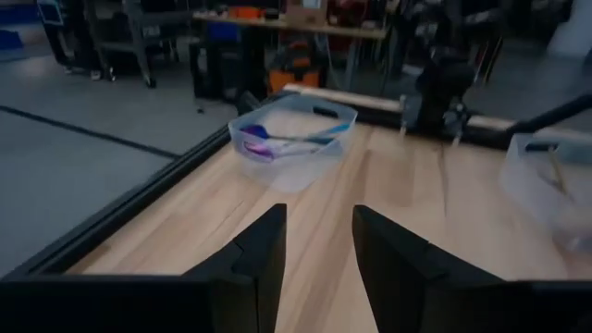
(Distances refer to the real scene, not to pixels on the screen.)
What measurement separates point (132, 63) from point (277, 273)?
4.266m

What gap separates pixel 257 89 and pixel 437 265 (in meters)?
3.061

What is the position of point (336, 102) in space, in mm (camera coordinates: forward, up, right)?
(753, 168, 96)

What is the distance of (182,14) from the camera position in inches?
137.26

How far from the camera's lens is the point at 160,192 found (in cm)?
42.5

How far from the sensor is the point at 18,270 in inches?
11.51

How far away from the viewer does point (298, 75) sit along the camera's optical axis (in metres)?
2.602

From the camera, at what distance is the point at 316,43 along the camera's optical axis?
10.101 feet

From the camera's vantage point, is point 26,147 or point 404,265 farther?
point 26,147

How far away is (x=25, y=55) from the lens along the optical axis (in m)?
4.052

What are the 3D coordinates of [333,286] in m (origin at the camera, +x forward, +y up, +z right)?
(0.320, -0.126, 0.038)

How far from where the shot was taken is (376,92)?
3.176m

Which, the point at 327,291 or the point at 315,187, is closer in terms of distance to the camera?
the point at 327,291

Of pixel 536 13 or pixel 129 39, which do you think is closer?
pixel 536 13

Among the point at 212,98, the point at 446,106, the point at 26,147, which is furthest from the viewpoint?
the point at 212,98

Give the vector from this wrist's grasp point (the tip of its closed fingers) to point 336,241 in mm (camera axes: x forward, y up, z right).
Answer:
(266, -72, 38)

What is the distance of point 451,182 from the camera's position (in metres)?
0.500

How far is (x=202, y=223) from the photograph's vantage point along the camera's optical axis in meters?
0.388

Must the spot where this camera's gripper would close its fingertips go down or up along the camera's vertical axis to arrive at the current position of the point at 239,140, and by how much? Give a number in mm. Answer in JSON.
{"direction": "up", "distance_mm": 62}

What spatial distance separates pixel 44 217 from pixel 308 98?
5.398ft

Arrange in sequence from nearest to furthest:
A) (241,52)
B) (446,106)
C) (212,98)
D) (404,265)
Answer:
(404,265) → (446,106) → (241,52) → (212,98)

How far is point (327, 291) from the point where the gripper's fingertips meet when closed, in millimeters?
234

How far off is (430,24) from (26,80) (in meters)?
4.356

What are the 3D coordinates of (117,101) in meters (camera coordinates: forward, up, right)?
(2.937, 0.672, -1.781)

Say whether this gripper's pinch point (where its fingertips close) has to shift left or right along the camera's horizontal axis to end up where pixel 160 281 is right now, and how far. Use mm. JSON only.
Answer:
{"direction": "left", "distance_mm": 27}

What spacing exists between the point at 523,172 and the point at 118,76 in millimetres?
4133

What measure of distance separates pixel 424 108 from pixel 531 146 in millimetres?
202
